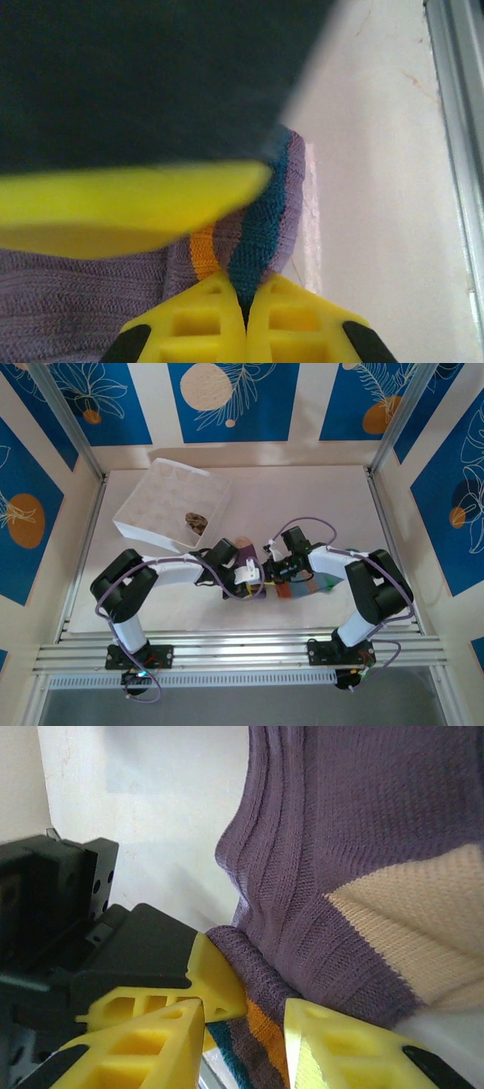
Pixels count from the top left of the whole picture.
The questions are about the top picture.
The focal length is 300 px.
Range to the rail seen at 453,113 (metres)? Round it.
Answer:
0.16
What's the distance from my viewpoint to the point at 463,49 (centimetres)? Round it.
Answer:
18
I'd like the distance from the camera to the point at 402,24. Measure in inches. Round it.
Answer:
7
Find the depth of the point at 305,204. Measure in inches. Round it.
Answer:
5
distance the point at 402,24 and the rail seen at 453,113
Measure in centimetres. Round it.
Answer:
6
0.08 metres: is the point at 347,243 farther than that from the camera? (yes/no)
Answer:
yes
